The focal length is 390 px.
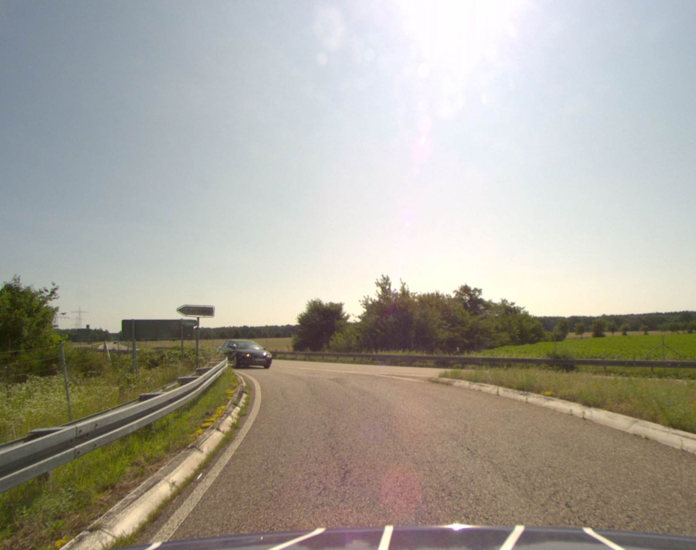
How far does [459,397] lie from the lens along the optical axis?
904 cm

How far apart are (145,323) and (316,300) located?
111 feet

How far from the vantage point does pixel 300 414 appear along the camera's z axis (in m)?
7.62

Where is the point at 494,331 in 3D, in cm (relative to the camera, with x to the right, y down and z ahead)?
(1630, 604, 4048)

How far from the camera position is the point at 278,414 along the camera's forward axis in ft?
25.5

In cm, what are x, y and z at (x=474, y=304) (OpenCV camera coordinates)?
(1595, 362, 4653)

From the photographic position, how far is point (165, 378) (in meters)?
14.9

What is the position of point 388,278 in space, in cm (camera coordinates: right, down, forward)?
(466, 45, 4205)

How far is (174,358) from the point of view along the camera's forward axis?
19.6 metres

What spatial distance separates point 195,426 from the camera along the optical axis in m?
6.38

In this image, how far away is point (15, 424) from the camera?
911cm

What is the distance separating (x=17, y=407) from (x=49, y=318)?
32.9 ft

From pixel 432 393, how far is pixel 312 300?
133ft

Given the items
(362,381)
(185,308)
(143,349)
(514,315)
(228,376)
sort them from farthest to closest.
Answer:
(514,315)
(143,349)
(185,308)
(362,381)
(228,376)

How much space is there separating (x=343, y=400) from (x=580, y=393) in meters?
5.23

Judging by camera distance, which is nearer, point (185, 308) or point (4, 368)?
point (185, 308)

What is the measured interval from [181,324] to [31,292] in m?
7.78

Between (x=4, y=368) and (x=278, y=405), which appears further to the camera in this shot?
(x=4, y=368)

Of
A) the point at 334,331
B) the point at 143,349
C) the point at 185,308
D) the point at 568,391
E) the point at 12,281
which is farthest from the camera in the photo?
the point at 334,331

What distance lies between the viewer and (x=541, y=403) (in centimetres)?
703

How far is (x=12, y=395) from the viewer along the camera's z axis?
39.9ft

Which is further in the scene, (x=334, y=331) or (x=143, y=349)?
(x=334, y=331)

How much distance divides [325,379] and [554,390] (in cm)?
825
